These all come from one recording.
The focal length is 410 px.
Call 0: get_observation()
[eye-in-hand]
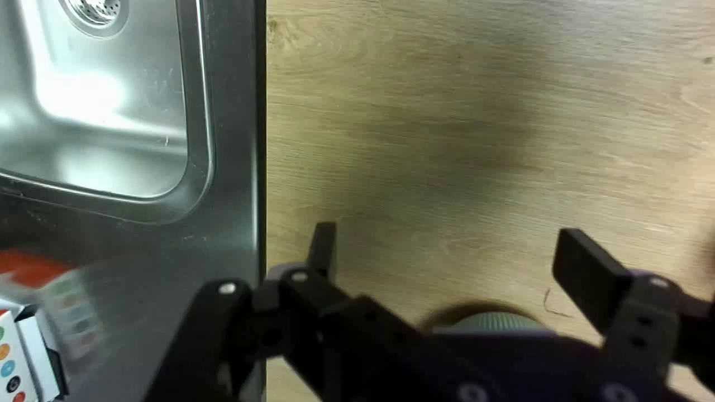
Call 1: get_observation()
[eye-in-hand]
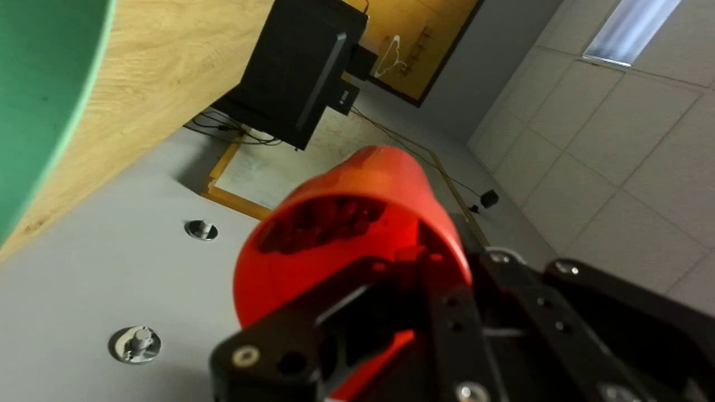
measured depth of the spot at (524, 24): 2779 mm
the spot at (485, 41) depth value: 2870 mm
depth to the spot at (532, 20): 2760 mm
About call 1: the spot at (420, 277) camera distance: 118 mm
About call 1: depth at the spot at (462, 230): 152 mm
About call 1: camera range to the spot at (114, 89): 312 mm
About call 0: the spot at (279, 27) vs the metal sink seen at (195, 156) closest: The spot at (279, 27)
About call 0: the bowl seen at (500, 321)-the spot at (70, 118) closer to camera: The bowl seen at (500, 321)
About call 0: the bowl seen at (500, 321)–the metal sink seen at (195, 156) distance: 325 mm
